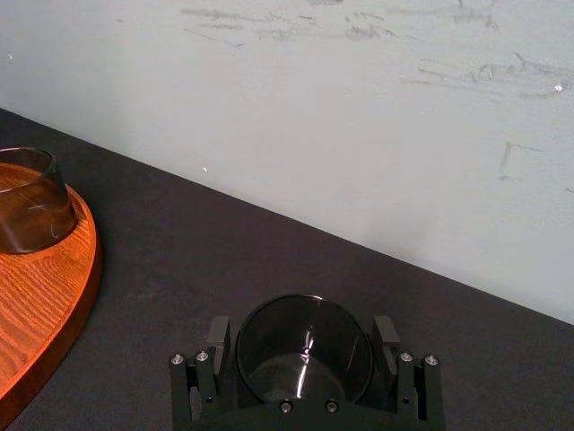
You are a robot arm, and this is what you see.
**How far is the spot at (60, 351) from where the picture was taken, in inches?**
8.6in

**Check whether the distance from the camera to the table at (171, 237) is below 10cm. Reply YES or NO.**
NO

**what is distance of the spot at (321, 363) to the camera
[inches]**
8.6in

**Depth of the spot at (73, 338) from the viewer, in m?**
0.230m

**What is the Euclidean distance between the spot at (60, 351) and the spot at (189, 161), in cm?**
22.3cm

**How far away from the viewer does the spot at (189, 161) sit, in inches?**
15.1in

